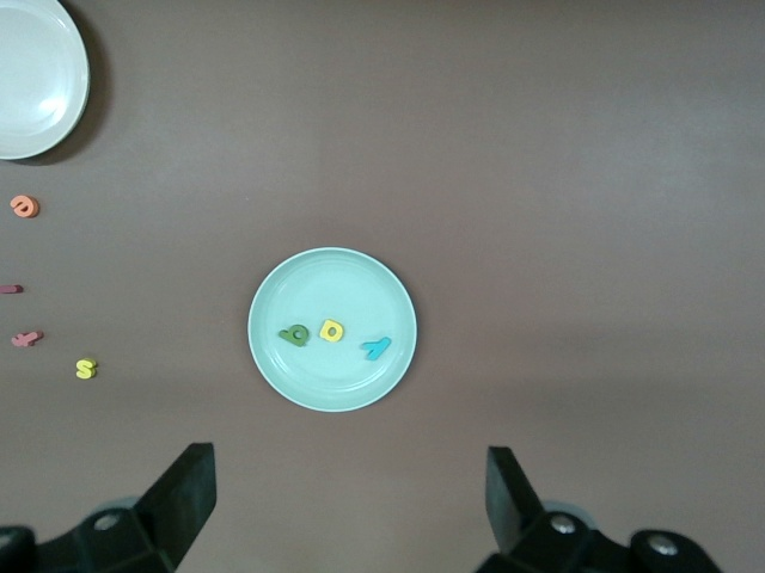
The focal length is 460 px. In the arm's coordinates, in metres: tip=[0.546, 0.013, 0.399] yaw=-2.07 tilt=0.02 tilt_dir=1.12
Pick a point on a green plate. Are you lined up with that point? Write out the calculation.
Green plate: at (310, 383)
Where the gripper would land: (381, 299)
Error right in the image ≈ -0.089 m
Error up in the image ≈ -0.104 m
Image right, in the arm's axes = (cos(yaw), sin(yaw)) = (cos(-2.07), sin(-2.07)) = (-0.479, -0.878)
Image up, in the arm's axes = (-sin(yaw), cos(yaw)) = (0.878, -0.479)
Move = error right × image right + error up × image up = -0.089 × (-0.479, -0.878) + (-0.104) × (0.878, -0.479) = (-0.049, 0.128) m
Goal = tip + move = (0.546, 0.013) + (-0.049, 0.128) = (0.497, 0.141) m
Length of the move = √((-0.049)² + 0.128²) = 0.137 m
Lined up (within 0.02 m)? 0.137 ≥ 0.02, so no
